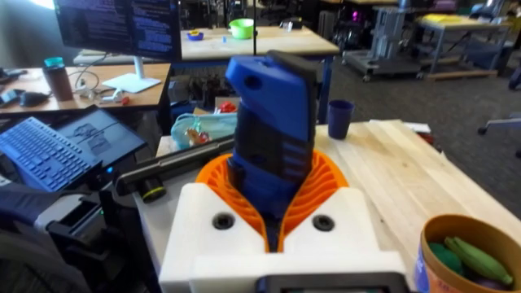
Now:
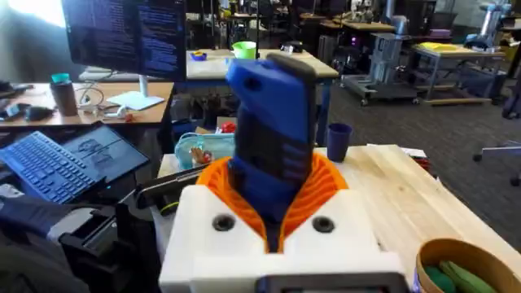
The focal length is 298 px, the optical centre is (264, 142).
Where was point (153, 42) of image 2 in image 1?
[145, 22]
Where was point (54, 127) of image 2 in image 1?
[49, 112]
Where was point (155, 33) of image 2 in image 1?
[147, 12]
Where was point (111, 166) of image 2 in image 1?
[107, 150]
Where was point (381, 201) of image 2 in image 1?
[384, 178]
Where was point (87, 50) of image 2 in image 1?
[78, 32]
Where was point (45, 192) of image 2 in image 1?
[41, 178]
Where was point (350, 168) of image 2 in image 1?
[352, 145]
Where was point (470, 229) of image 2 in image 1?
[475, 203]
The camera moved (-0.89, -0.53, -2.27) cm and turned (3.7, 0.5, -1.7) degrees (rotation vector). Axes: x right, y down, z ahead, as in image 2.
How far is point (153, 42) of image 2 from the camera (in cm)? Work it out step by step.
Match in image 1: (145, 22)
Lens distortion: small
With the camera's turn undone = (145, 22) rotated by (-3.7, -0.5, 1.7) degrees = (148, 40)
Disparity in x = 148 − 153 = -5 px, too small to triangulate
Depth by eye ≈ 135.3 cm
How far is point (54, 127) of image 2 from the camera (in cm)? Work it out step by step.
Match in image 1: (49, 112)
Lens distortion: small
With the camera's turn undone = (49, 112) rotated by (-3.7, -0.5, 1.7) degrees = (47, 125)
Disparity in x = 47 − 54 = -7 px, too small to triangulate
Depth by eye ≈ 126.4 cm
